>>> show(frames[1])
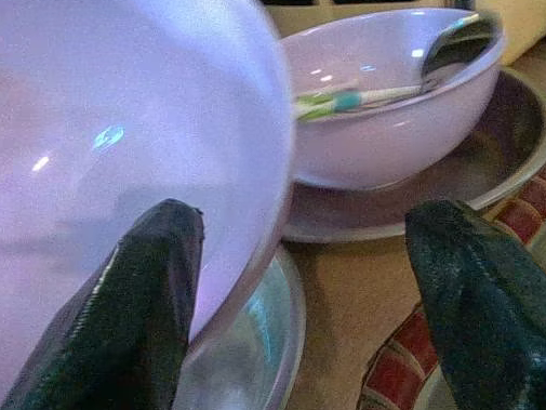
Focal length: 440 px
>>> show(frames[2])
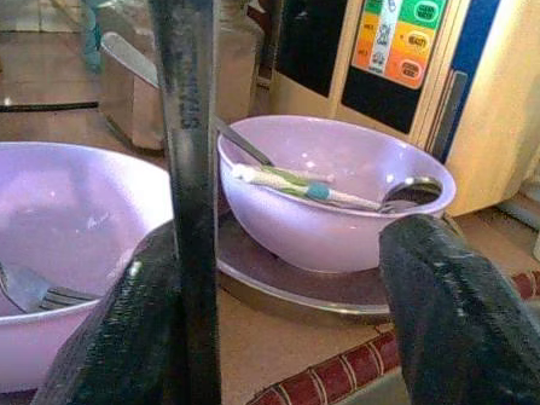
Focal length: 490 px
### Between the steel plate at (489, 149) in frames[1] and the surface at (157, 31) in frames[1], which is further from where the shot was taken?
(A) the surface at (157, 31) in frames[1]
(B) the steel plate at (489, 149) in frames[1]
B

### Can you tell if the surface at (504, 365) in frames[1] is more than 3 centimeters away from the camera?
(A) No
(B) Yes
B

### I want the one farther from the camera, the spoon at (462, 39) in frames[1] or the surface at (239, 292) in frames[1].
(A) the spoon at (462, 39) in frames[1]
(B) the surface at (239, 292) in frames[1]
A

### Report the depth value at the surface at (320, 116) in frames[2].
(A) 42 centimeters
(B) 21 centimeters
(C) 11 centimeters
A

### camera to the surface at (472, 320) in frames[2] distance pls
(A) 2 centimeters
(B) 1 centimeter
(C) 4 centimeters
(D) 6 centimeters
D

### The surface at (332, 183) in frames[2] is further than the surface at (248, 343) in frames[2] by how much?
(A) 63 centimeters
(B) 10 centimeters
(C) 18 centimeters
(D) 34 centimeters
B

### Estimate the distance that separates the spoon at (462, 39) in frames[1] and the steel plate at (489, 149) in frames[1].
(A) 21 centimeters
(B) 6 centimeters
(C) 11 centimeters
B

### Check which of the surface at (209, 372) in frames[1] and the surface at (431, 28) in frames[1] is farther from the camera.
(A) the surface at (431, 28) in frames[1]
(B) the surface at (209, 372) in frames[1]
A

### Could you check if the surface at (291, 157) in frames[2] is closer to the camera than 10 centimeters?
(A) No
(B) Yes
A

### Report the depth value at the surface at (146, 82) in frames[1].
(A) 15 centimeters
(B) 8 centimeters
A

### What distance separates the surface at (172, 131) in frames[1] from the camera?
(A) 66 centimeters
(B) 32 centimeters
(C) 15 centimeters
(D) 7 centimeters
C

